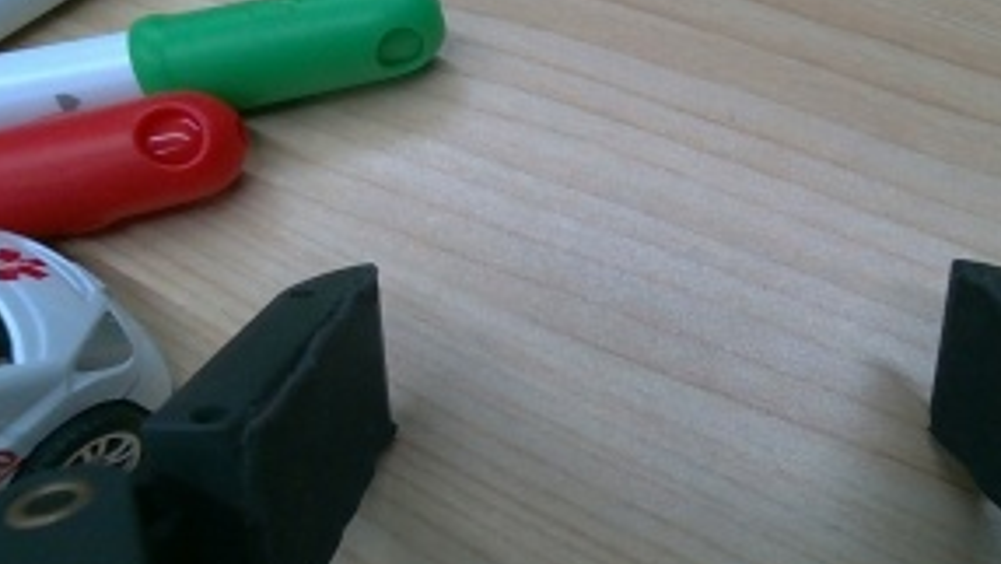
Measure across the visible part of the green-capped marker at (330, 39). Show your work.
Real size: about 4.8 cm
Edge pixels: (136, 74), (443, 20)
Size in pixels = sqrt((443 - 136)^2 + (74 - 20)^2) = 312 px
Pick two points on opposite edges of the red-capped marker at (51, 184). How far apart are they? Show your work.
Real size: about 1.7 cm
Edge pixels: (38, 119), (62, 232)
Size in pixels = sqrt((62 - 38)^2 + (232 - 119)^2) = 116 px
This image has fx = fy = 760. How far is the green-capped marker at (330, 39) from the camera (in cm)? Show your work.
Depth = focal length * real size / size in pixels = 760 * 4.8 / 312 = 11.7 cm
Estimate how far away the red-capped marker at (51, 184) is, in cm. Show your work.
Depth = focal length * real size / size in pixels = 760 * 1.7 / 116 = 11.1 cm
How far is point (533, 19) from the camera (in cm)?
14.3
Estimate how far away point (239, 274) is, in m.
0.116
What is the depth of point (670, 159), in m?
0.127
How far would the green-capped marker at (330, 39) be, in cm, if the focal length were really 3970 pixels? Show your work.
Depth = focal length * real size / size in pixels = 3970 * 4.8 / 312 = 61.1 cm
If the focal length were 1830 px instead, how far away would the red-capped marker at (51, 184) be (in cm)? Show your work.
Depth = focal length * real size / size in pixels = 1830 * 1.7 / 116 = 26.8 cm
